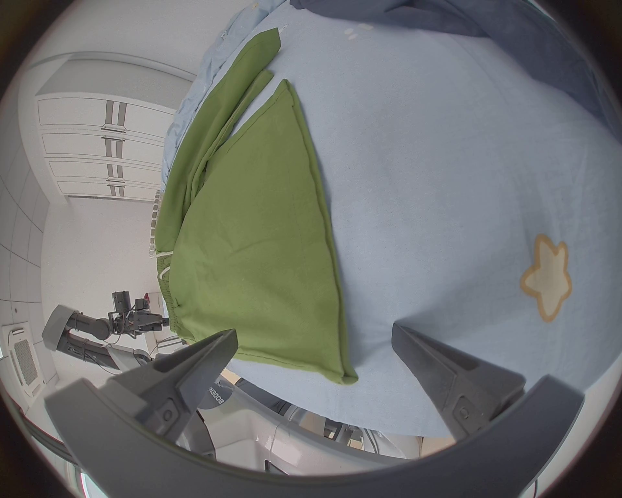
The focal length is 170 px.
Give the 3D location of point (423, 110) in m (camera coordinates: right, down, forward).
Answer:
(0.065, -0.079, 0.067)

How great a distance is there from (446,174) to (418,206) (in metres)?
0.022

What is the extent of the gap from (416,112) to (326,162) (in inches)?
2.60

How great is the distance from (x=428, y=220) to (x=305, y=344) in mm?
112

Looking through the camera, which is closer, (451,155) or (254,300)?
(451,155)

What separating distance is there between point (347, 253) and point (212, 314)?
20.5 centimetres

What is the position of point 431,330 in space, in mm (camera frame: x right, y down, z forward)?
(62, 41, 68)

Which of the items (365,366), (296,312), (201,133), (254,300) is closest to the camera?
(365,366)

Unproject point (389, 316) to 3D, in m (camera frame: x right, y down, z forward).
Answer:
(0.044, 0.037, 0.083)

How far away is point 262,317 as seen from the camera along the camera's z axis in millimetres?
140

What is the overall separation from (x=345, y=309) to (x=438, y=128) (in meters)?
0.118

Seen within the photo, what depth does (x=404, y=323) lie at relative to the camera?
78mm

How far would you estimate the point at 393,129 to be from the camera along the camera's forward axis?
0.079 m

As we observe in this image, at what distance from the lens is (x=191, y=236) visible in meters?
0.225

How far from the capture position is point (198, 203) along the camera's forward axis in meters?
0.210

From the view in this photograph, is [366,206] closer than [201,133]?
Yes

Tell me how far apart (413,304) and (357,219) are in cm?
5.6

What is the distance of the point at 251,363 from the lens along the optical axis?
168mm

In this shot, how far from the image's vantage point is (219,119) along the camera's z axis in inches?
7.69

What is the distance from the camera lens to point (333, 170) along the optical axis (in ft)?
0.344

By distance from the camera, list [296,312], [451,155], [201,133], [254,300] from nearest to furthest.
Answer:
[451,155] → [296,312] → [254,300] → [201,133]

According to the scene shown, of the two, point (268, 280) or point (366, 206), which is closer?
point (366, 206)

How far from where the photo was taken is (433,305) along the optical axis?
0.069m
